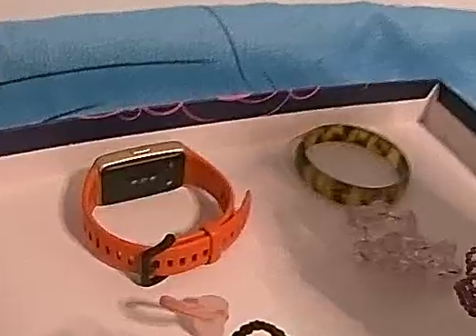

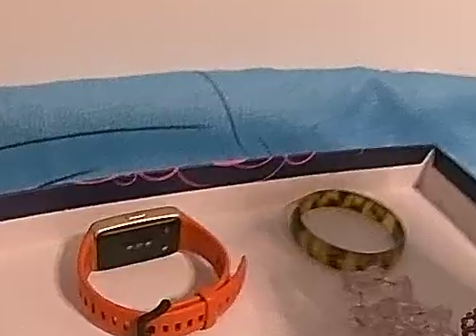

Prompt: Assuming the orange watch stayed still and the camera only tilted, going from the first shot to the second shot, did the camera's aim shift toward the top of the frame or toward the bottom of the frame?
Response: Toward the top of the frame.

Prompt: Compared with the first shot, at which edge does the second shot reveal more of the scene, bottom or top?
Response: Top.

